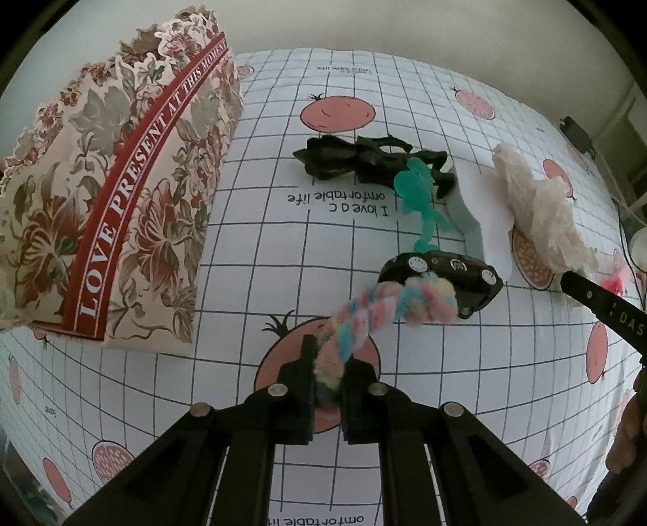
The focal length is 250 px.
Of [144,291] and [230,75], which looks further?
[230,75]

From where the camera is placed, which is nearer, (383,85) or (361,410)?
(361,410)

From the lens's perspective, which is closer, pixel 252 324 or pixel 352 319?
pixel 352 319

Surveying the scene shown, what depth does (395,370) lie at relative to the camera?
129 millimetres

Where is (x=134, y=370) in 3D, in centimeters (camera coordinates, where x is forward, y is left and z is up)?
(12.3, 12.6, -6.2)

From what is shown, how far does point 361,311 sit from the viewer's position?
0.09 metres

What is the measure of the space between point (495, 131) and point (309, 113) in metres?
0.22

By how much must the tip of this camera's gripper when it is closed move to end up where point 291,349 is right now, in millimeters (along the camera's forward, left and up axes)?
(2, 17, -4)

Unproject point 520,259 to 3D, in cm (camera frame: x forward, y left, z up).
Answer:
(15.1, -15.7, 1.5)

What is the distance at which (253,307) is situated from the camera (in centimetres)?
13.9

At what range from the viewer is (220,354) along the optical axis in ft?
0.43

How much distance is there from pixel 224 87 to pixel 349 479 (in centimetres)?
28.2

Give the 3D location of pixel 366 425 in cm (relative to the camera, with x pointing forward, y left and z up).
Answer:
(6.3, -1.3, -4.3)

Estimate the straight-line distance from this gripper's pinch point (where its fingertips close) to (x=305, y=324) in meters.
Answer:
0.01

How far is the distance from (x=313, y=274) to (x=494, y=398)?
5.79 inches

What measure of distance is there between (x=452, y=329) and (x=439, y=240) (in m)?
0.06

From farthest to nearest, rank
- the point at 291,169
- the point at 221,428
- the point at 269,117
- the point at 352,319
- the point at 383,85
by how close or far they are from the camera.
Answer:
the point at 383,85 > the point at 269,117 > the point at 291,169 > the point at 352,319 > the point at 221,428

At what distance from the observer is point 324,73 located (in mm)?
218

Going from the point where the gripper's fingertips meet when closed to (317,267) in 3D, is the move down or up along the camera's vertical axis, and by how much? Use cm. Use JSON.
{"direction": "up", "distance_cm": 4.1}

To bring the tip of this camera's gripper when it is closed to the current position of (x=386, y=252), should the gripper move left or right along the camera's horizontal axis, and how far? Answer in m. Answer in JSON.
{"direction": "right", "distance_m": 0.040}

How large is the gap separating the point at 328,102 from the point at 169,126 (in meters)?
0.17

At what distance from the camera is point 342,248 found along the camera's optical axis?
0.493ft

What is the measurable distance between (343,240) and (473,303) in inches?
3.42

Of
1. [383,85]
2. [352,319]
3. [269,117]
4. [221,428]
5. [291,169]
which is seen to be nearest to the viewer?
[221,428]

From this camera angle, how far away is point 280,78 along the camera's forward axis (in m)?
0.22

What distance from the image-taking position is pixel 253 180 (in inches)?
6.54

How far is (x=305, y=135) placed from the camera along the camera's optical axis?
0.18 metres
